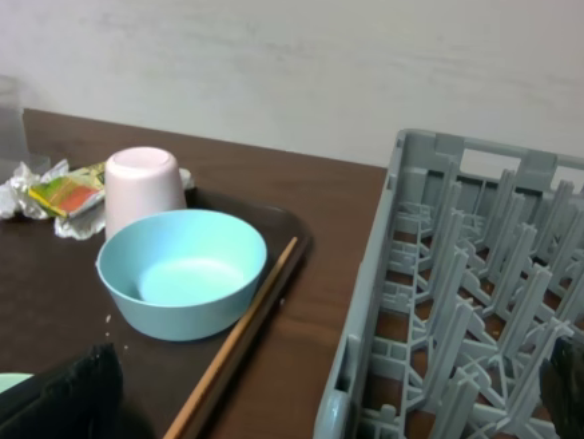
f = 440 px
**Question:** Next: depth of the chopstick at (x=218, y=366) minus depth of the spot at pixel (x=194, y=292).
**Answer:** approximately -69 millimetres

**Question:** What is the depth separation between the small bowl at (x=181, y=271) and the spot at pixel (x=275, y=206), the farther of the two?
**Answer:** approximately 100 millimetres

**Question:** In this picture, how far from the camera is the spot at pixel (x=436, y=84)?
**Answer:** approximately 539 millimetres

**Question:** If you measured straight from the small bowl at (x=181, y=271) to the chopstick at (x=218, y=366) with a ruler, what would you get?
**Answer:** approximately 112 millimetres

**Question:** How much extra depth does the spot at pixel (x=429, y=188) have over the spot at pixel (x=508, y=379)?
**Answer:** approximately 195 millimetres

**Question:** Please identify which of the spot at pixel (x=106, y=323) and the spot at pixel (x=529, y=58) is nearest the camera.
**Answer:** the spot at pixel (x=106, y=323)

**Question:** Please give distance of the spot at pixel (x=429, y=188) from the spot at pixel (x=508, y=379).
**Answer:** approximately 242 millimetres

